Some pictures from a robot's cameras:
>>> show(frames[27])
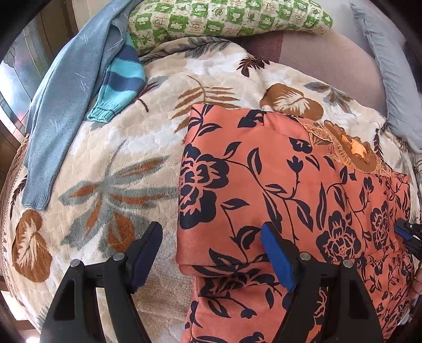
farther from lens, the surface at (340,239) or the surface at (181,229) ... The surface at (340,239).
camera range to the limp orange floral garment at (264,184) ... 135mm.
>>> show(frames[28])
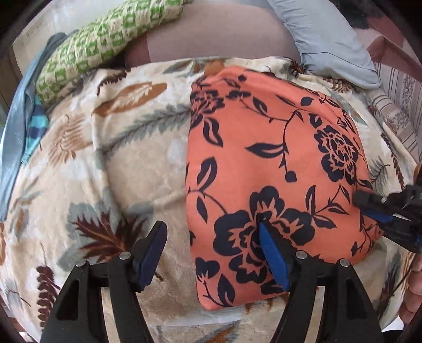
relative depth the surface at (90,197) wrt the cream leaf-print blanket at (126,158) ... -32mm.
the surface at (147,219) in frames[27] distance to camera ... 147mm.
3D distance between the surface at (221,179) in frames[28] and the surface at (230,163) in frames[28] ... 16mm.
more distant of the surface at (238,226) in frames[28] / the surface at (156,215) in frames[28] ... The surface at (156,215) in frames[28].
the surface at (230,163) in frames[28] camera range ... 127mm.
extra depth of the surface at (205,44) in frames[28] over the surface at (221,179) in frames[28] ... 210mm.
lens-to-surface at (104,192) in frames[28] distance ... 157mm.
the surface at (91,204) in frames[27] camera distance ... 146mm.
